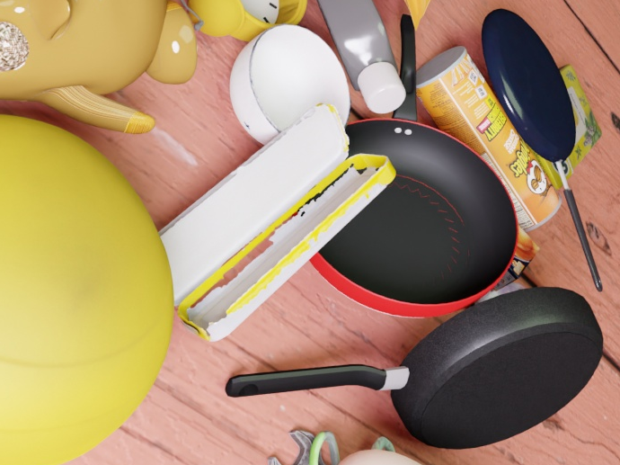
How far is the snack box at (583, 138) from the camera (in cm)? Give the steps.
Opposite edges: (581, 84), (554, 187)
Actual size across the line of sight ≈ 14.1 cm
Size in the image = √((581 − 554)² + (187 − 84)²) = 106 px
Focal length ≈ 820 px
Distance = focal length × actual size / size in the image = 820 × 14.1 / 106 = 109.1 cm
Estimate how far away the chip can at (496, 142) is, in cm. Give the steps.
Opposite edges: (432, 58), (542, 224)
Actual size across the line of sight ≈ 22.7 cm
Size in the image = √((542 − 432)² + (224 − 58)²) = 199 px
Distance = focal length × actual size / size in the image = 820 × 22.7 / 199 = 93.5 cm
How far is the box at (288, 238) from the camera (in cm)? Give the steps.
Opposite edges: (192, 329), (379, 156)
Actual size across the line of sight ≈ 20.0 cm
Size in the image = √((379 − 192)² + (329 − 156)²) = 255 px
Distance = focal length × actual size / size in the image = 820 × 20.0 / 255 = 64.3 cm
